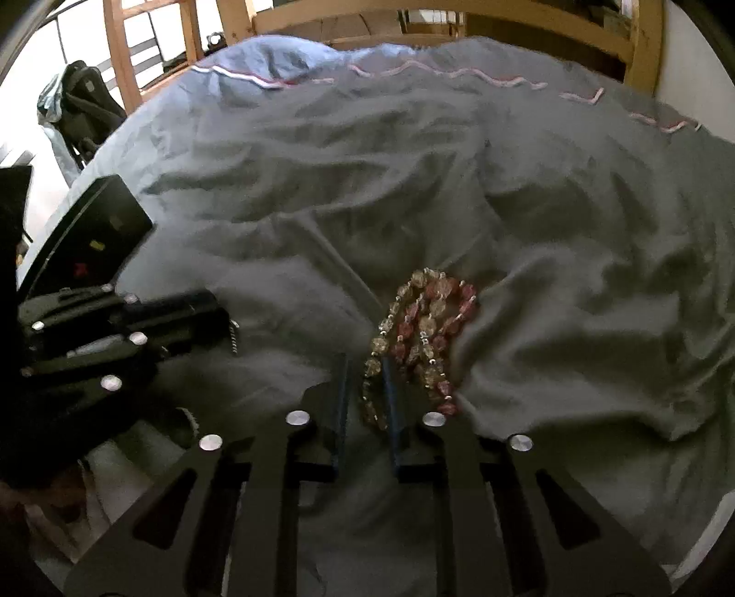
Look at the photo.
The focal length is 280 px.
Distance between the surface at (191, 420) and the surface at (564, 176) please
Options: 14.7 in | 9.4 in
9.4 in
What's the camera's distance to the surface at (507, 171)?
Options: 1.6 in | 10.2 in | 5.5 in | 3.0 in
5.5 in
Is the surface at (429, 322) in excess of 2 in from the lens?
Options: No | Yes
Yes
What distance separates the surface at (564, 176) from the camera?
Options: 5.0 in | 2.6 in | 18.4 in | 9.6 in
5.0 in
The surface at (191, 420) — depth?
Options: 8.2 in | 4.1 in
4.1 in
Looking at this photo, what's the depth of the surface at (520, 221)?
Options: 10.7 in | 2.5 in | 22.3 in | 5.2 in
5.2 in
depth from camera for the surface at (569, 178)
Options: 7.5 in | 4.9 in
4.9 in
Give me the range from the camera to the surface at (255, 376).
Options: 4.6 in | 16.7 in | 8.7 in | 32.0 in
4.6 in
